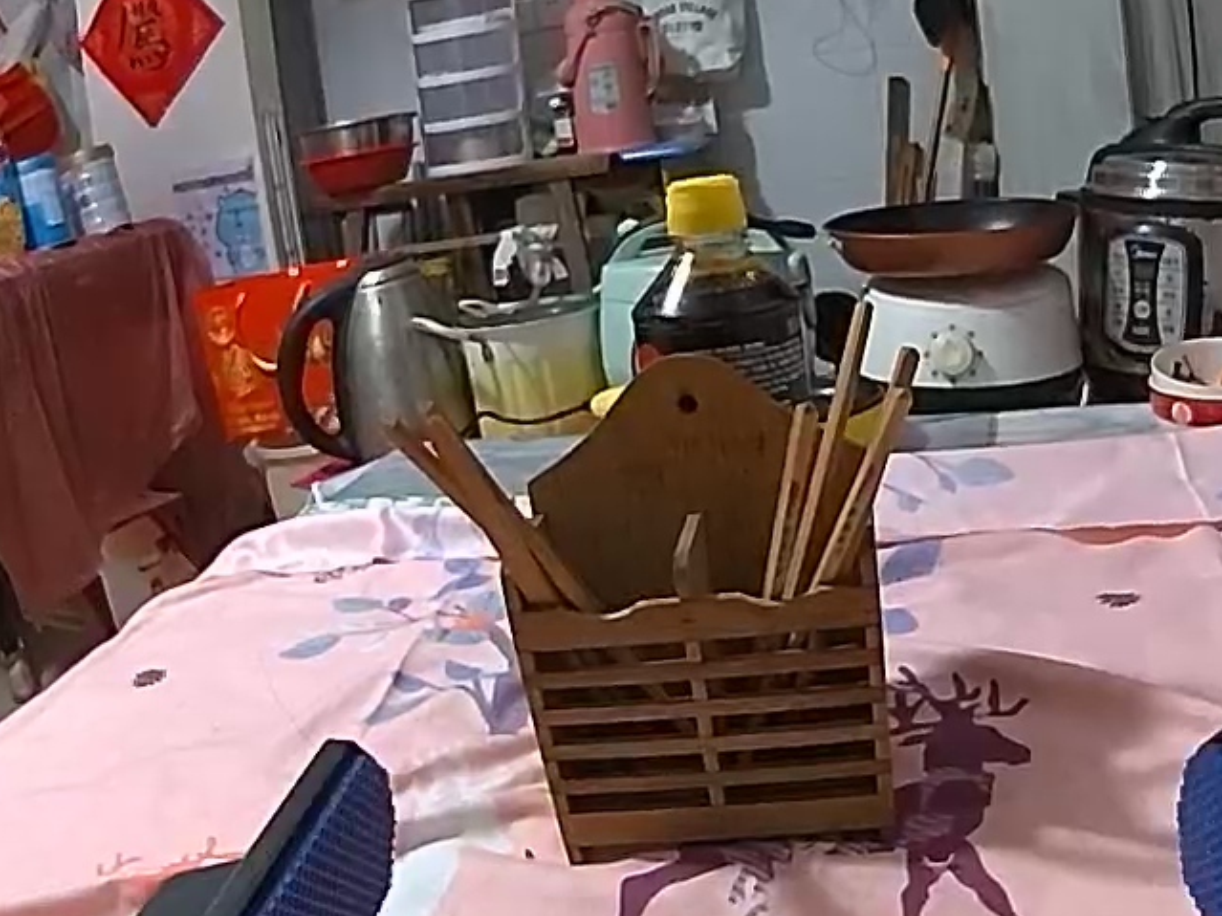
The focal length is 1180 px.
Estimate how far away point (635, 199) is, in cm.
240.4
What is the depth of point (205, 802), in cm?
52.4
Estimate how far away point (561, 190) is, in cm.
235.9
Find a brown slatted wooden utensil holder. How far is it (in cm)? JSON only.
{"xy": [685, 719], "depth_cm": 46.0}
